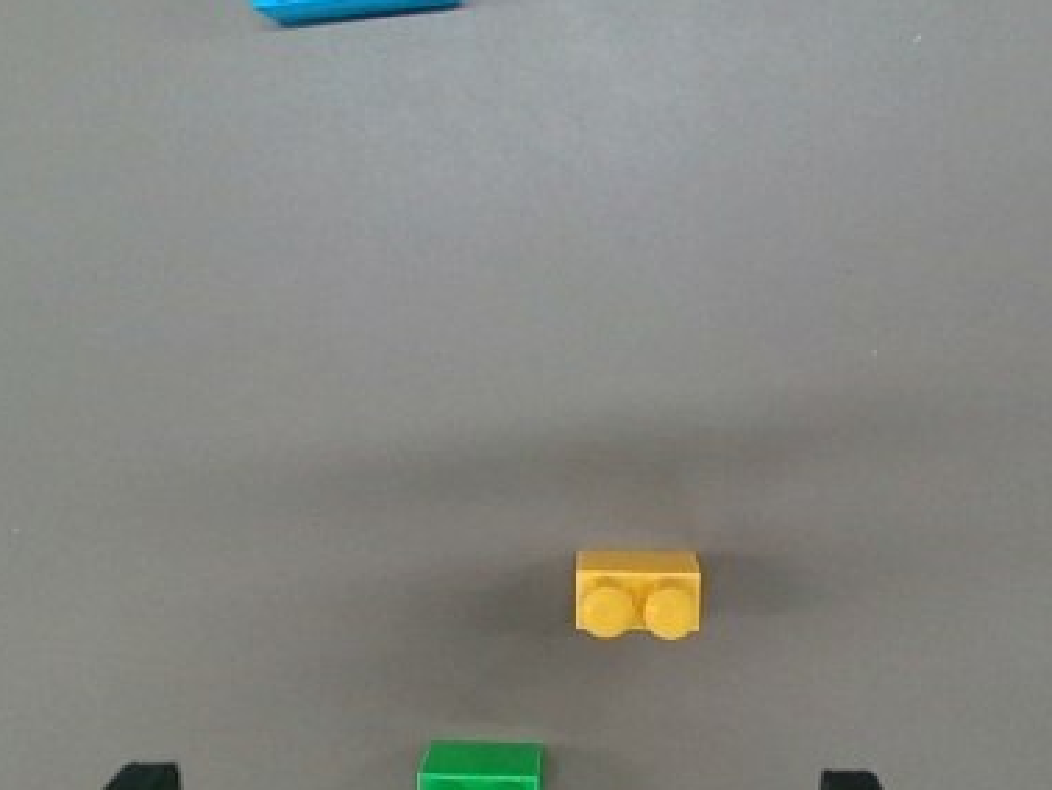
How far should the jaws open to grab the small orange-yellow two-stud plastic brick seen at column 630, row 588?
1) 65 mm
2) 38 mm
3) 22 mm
2
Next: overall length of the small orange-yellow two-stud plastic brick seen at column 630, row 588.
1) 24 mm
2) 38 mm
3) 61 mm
3
